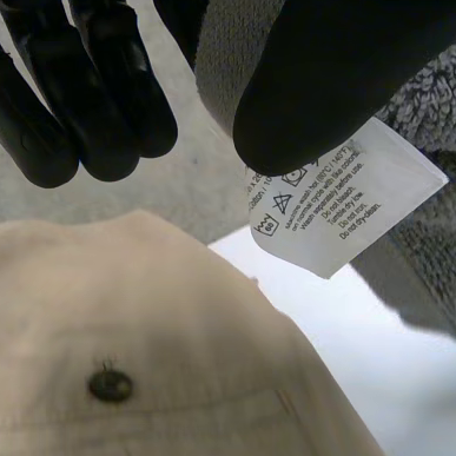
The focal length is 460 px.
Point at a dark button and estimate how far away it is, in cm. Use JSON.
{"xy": [110, 383], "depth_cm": 16.7}
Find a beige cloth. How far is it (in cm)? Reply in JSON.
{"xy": [76, 359], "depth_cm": 17.9}
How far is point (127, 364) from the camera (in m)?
0.178
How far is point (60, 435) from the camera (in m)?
0.143
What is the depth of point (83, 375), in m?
0.170
